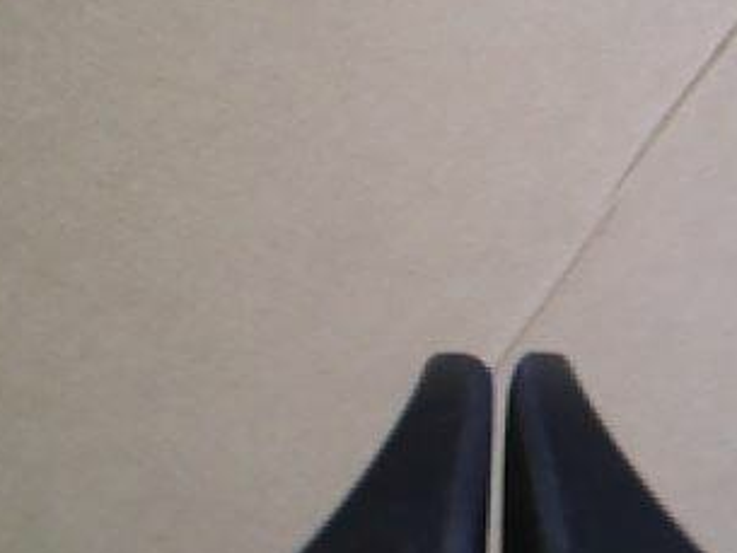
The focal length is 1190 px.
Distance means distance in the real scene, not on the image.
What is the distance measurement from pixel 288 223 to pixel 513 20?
0.298 feet

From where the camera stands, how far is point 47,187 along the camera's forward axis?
0.317 metres

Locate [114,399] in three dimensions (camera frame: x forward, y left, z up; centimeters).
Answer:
(28.5, 5.7, -2.7)

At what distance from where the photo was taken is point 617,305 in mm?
287

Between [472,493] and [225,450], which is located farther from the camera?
[225,450]

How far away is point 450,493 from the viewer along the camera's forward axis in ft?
0.304

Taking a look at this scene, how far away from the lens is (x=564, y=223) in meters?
0.300

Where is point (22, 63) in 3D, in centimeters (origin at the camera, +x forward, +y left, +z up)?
(33.8, 9.5, 5.9)

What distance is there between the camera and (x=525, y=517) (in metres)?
0.093

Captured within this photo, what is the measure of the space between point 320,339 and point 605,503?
0.657 ft

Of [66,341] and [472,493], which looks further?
[66,341]

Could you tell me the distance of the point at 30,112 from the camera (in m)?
0.329

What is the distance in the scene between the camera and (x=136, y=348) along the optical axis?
0.291 m

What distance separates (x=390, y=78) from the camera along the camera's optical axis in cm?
32.7

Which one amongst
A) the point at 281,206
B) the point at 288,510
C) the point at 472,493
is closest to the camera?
the point at 472,493

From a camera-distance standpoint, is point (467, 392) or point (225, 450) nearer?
point (467, 392)

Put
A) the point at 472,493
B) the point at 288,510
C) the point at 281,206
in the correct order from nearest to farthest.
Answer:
the point at 472,493 < the point at 288,510 < the point at 281,206

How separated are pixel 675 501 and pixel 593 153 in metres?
0.094

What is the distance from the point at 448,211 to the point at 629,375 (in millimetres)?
62

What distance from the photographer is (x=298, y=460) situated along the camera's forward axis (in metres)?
0.275

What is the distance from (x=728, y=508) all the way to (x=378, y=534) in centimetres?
19.4

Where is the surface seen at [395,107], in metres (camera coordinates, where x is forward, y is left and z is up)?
(0.322, -0.007, 0.046)

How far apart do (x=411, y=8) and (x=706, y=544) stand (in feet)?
0.550
